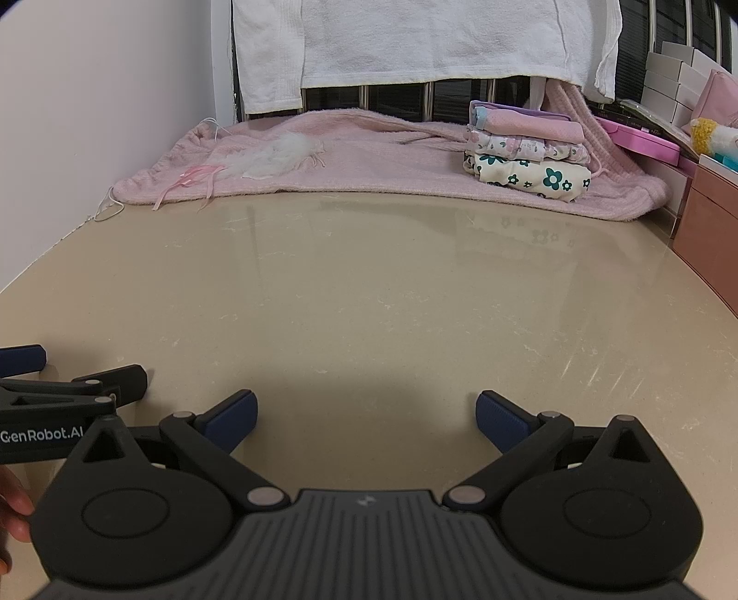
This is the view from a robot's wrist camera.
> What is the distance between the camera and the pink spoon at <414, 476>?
not found
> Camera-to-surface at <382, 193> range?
39.9 centimeters
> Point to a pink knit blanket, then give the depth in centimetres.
<360, 162>, 45.6 centimeters
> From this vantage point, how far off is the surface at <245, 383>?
16.5 centimeters
